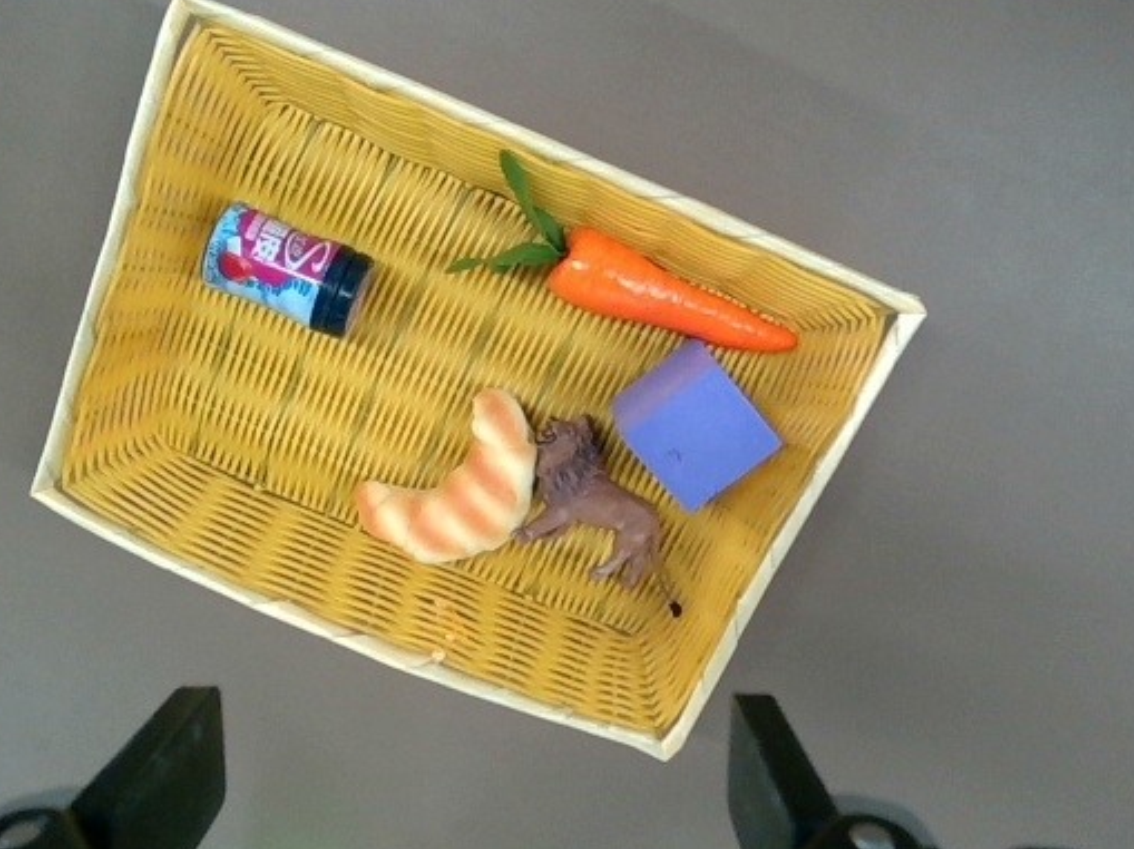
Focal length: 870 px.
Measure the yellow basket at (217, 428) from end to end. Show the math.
Actual size ~ 38.0 cm
Endpoints: (104, 248), (791, 538)
Size in the image = sqrt((791 - 104)**2 + (538 - 248)**2) = 746 px
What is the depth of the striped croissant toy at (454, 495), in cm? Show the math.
Actual size ~ 10.1 cm
Endpoints: (393, 543), (531, 437)
Size in the image = sqrt((531 - 393)**2 + (543 - 437)**2) = 174 px
Distance = focal length * actual size / size in the image = 870 * 10.1 / 174 = 50.5 cm
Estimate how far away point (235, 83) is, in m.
0.434
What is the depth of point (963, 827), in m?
0.570
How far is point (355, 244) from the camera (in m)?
0.478
